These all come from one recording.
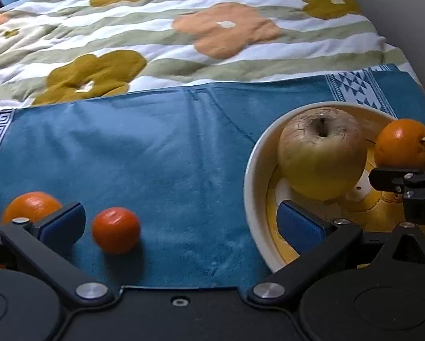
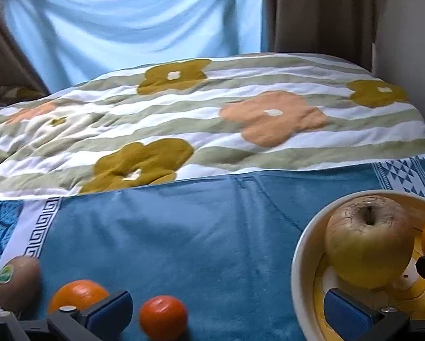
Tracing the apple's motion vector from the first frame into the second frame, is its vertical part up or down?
Down.
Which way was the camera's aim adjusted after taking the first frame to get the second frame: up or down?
Up.
